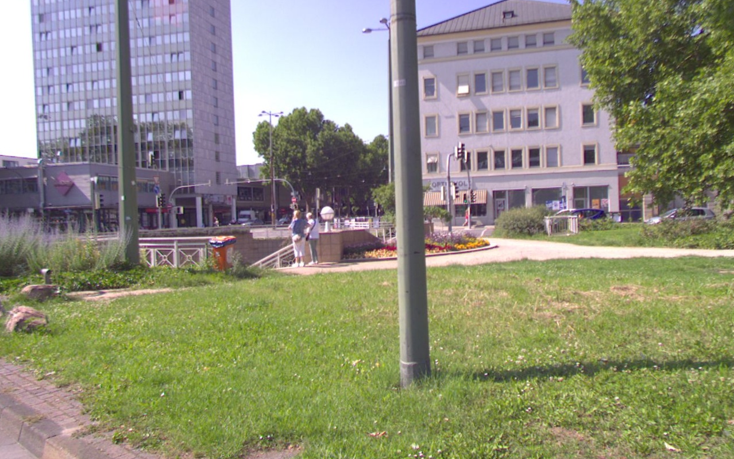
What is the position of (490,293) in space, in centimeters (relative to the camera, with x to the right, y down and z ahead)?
(141, 72, 656)

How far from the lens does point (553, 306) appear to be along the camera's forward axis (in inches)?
233

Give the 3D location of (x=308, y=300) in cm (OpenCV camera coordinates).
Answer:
(-74, 87, 725)

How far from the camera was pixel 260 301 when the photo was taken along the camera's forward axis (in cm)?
736

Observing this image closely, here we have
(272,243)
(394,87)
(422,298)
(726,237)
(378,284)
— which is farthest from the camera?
(272,243)

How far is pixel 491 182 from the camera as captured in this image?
5485cm

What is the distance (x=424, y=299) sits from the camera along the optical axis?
6418 millimetres

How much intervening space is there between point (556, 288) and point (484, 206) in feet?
164

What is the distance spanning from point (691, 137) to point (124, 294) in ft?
64.2

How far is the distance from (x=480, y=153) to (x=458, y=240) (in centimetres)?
3607

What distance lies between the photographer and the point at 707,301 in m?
5.69

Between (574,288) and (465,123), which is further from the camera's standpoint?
(465,123)

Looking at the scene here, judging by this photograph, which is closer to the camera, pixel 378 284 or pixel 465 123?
pixel 378 284

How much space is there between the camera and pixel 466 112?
182 ft

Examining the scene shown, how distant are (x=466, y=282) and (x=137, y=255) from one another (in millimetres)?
9105

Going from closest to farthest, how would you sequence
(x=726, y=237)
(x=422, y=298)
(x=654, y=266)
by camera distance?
(x=422, y=298) < (x=654, y=266) < (x=726, y=237)

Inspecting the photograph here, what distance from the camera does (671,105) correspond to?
22174 mm

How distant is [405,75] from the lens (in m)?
4.14

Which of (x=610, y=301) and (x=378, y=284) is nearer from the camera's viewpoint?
(x=610, y=301)

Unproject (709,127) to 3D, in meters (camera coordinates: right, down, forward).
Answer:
(12.09, -3.48, 20.01)

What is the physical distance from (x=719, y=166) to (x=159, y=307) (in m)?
19.1

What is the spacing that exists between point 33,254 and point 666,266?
13.2 metres

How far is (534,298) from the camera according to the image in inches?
254
